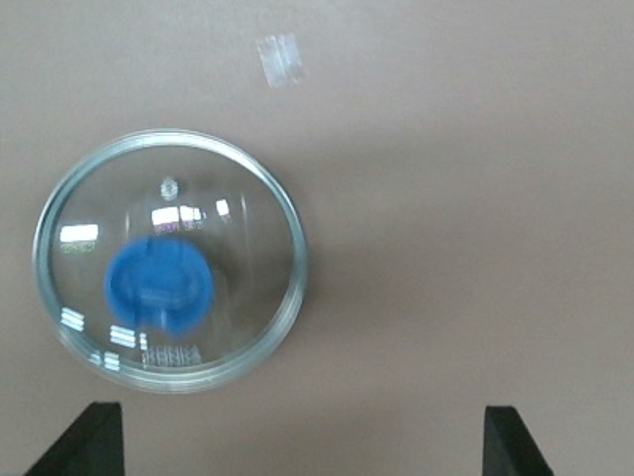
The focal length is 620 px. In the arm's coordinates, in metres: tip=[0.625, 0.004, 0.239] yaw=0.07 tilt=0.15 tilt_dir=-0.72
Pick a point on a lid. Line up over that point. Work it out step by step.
Lid: at (173, 256)
Going straight down, the gripper lands at: (288, 208)
Gap right in the picture ≈ -0.068 m
Gap up in the picture ≈ -0.015 m
Picture right, in the arm's axes = (cos(yaw), sin(yaw)) = (cos(0.07), sin(0.07)) = (0.998, 0.070)
Picture up, in the arm's axes = (-sin(yaw), cos(yaw)) = (-0.070, 0.998)
Move = gap right × picture right + gap up × picture up = -0.068 × (0.998, 0.070) + (-0.015) × (-0.070, 0.998) = (-0.067, -0.020) m
New position = tip + move = (0.625, 0.004) + (-0.067, -0.020) = (0.558, -0.016) m
Length of the move = √((-0.067)² + (-0.020)²) = 0.070 m
Lined up before moving (within 0.02 m)? 0.070 ≥ 0.02, so no
